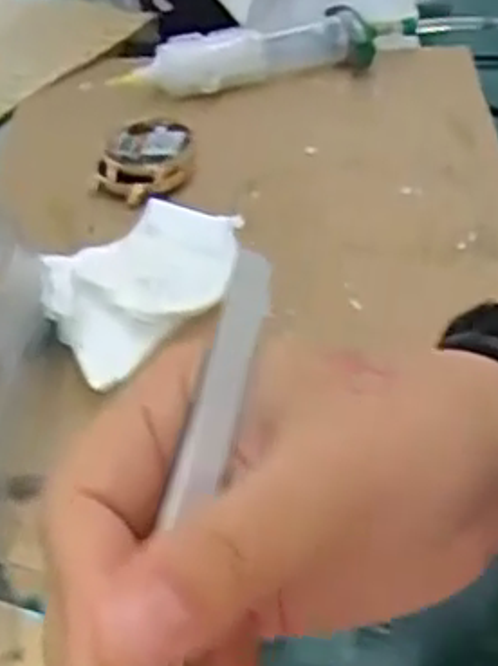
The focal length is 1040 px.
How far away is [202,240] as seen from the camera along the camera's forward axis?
0.435 m

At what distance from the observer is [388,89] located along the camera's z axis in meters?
0.561

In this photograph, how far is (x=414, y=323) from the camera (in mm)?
401

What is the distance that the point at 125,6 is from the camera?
0.651 meters

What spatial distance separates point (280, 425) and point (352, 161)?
295 millimetres

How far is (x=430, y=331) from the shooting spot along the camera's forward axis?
401mm

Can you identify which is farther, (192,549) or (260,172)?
(260,172)

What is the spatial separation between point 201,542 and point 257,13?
45.0cm

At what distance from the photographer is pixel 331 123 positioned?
1.741 ft

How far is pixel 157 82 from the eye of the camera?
21.24 inches

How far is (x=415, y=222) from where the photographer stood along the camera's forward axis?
45.3 cm

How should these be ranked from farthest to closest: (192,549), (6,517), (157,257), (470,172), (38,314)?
(470,172) > (157,257) > (38,314) > (6,517) > (192,549)

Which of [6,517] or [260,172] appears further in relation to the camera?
[260,172]

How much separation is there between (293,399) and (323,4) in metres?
0.429

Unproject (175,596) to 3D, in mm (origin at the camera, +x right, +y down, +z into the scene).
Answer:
(-13, 46, 190)

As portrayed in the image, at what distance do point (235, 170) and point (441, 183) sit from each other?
9.7 cm

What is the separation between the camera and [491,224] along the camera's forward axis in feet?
1.479

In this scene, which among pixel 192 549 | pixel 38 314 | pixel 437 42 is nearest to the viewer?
pixel 192 549

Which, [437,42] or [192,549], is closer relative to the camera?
[192,549]

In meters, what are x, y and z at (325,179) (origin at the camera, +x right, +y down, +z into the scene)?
(0.036, -0.072, 0.482)

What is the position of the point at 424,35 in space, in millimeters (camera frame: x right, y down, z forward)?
(102, -173, 584)

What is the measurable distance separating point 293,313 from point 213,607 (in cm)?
22.6

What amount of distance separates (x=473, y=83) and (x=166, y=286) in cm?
26.1
